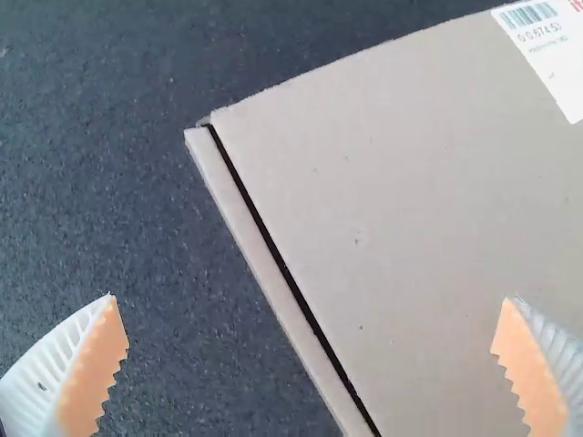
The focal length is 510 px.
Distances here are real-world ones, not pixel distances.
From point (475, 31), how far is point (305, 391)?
0.527 ft

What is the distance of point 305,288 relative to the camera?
0.395 ft

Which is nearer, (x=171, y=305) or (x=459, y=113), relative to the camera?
(x=459, y=113)

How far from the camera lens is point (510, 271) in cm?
12.9

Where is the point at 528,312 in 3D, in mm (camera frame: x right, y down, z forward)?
(53, 21, 112)

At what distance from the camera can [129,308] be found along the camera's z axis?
19.9 cm

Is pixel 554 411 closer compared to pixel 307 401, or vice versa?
pixel 554 411

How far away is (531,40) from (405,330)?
10.1 cm

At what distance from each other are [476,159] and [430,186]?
1.7 centimetres

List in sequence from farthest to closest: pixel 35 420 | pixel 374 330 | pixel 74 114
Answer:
pixel 74 114 → pixel 374 330 → pixel 35 420

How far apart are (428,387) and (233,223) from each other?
0.065 m

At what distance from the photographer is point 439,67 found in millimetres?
132

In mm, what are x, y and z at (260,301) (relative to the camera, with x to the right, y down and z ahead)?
(-23, 31, 209)

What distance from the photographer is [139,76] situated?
20.5cm

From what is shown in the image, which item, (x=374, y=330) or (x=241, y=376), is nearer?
(x=374, y=330)

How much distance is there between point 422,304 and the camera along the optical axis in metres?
0.124

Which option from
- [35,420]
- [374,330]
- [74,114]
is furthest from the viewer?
[74,114]

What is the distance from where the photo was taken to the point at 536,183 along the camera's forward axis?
133 mm

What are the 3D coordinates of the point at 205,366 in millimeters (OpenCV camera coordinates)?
(-46, 59, 203)

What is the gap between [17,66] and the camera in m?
0.193

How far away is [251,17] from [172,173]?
0.269 feet

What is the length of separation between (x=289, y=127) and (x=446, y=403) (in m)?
0.083

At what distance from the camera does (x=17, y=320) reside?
188 mm
